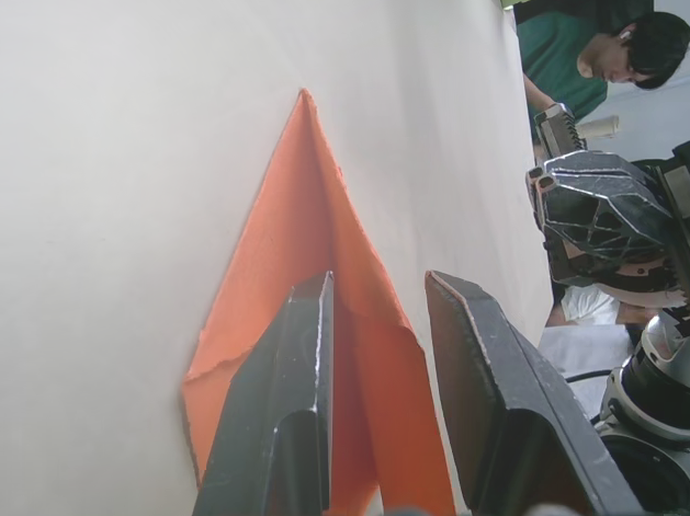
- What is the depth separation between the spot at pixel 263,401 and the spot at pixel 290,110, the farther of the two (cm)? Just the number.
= 7.9
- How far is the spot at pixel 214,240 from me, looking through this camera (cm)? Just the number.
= 10.8
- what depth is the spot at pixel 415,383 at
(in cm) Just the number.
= 10.0
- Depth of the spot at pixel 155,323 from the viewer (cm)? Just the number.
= 9.2
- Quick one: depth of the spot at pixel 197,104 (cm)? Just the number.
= 10.9
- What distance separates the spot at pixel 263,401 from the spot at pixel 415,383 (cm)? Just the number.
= 4.8
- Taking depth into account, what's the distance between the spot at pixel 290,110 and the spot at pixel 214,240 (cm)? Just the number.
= 5.7
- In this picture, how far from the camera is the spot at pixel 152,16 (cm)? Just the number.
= 10.0
